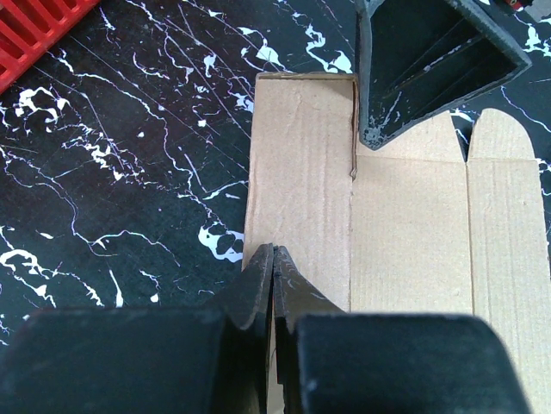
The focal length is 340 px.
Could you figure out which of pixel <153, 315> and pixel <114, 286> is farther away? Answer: Pixel <114, 286>.
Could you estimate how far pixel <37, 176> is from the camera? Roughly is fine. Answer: 26 centimetres.
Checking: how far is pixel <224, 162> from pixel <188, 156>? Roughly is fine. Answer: 3 centimetres.
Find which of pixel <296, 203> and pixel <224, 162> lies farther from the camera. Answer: Pixel <224, 162>.
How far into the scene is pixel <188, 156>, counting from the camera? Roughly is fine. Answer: 26 centimetres.
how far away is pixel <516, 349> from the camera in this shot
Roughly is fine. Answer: 22 centimetres.
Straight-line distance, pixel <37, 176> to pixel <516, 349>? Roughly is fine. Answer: 37 centimetres.
